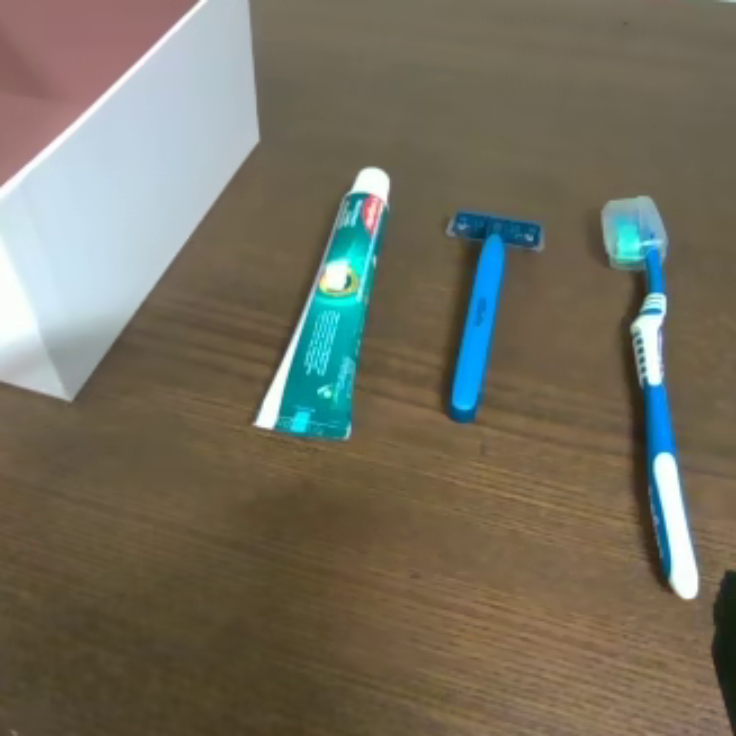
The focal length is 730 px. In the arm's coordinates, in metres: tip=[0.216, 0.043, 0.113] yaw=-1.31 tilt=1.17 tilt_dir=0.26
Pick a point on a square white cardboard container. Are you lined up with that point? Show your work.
Square white cardboard container: pixel (156, 176)
Going straight down, the gripper lands: below the image
Gap right in the image: about -0.070 m
Gap up in the image: about 0.213 m
Image right, in the arm's axes = (cos(yaw), sin(yaw)) = (cos(-1.31), sin(-1.31)) = (0.258, -0.966)
Image up, in the arm's axes = (-sin(yaw), cos(yaw)) = (0.966, 0.258)
Move = gap right * image right + gap up * image up = -0.070 * (0.258, -0.966) + 0.213 * (0.966, 0.258) = (0.188, 0.123) m
Target = tip + move = (0.216, 0.043) + (0.188, 0.123) = (0.404, 0.166) m
Distance to move = sqrt(0.188^2 + 0.123^2) = 0.225 m
Lined up (within 0.02 m)? 0.225 >= 0.02, so no
